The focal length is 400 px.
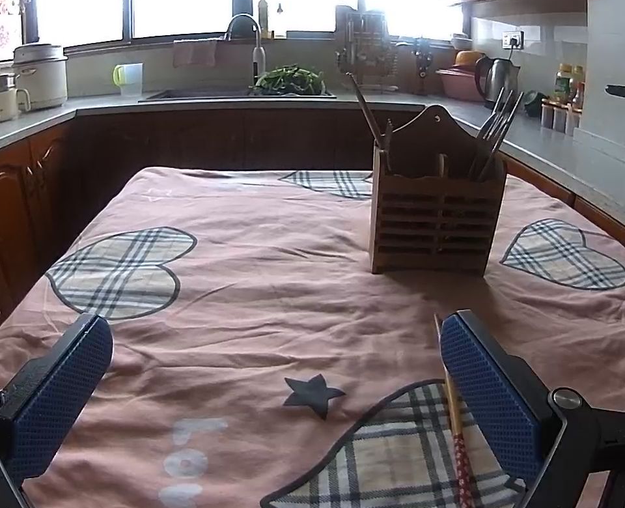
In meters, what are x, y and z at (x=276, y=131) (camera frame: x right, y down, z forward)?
(-0.135, -0.466, 1.480)

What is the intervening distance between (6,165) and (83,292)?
0.962 metres

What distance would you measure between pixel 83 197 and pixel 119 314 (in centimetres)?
144.0

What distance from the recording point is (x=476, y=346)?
0.321 feet

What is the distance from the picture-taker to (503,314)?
1.256ft

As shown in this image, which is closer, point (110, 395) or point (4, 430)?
point (4, 430)

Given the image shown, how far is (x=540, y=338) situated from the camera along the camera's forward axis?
0.345m

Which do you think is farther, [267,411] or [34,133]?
[34,133]

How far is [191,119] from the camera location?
142.7 centimetres

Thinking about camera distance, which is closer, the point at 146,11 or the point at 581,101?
the point at 581,101

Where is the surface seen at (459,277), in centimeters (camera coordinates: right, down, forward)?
(17.1, 3.0, 44.8)

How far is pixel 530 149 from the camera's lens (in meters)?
0.850

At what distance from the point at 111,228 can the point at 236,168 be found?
1.072 metres

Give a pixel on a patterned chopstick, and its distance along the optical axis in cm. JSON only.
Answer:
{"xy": [459, 456], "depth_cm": 23.9}

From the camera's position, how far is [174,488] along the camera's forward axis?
20.9 cm

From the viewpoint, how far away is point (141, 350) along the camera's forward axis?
31.4 centimetres

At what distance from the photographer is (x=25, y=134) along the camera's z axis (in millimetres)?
1040

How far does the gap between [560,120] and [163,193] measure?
4.046 ft
